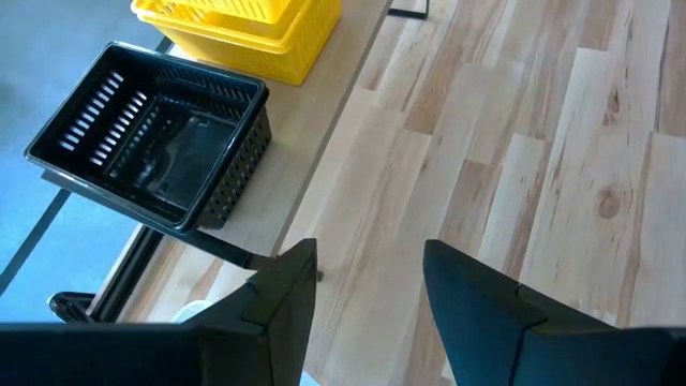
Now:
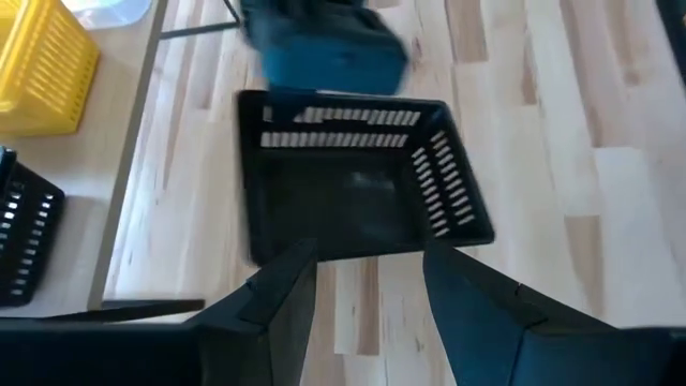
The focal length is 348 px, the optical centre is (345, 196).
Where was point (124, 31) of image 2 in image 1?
[358, 0]
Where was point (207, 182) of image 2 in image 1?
[355, 162]
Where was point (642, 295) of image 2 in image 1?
out of view
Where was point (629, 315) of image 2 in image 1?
out of view
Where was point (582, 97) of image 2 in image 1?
out of view
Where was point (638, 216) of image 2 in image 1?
out of view
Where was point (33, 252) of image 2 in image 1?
[240, 184]
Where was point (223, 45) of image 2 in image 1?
[405, 34]
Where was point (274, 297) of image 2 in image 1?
on the gripper
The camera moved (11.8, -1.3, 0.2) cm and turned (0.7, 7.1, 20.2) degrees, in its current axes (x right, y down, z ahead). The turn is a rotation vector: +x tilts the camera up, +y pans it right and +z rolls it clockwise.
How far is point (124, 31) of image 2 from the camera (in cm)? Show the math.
In image 1: (358, 0)
Lens distortion: small
Without the rotation = (358, 0) rotated by (-0.7, -7.1, -20.2) degrees = (247, 18)
Disparity in x = 247 - 124 = 123 px
Pixels from centre = 247 - 345 = -98 px
Depth = (focal length * move right - pixels from centre * move ahead) / disparity = (348 * 11.8 - (-98) * 0.2) / 123 = (4106.4 - (-19.6)) / 123 = 4126 / 123 = 33.5 cm
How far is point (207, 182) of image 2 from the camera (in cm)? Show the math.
In image 1: (355, 162)
Lens distortion: small
Without the rotation = (355, 162) rotated by (-0.7, -7.1, -20.2) degrees = (301, 172)
Disparity in x = 301 - 207 = 94 px
Pixels from centre = 301 - 345 = -44 px
Depth = (focal length * move right - pixels from centre * move ahead) / disparity = (348 * 11.8 - (-44) * 0.2) / 94 = (4106.4 - (-8.8)) / 94 = 4115.2 / 94 = 43.8 cm
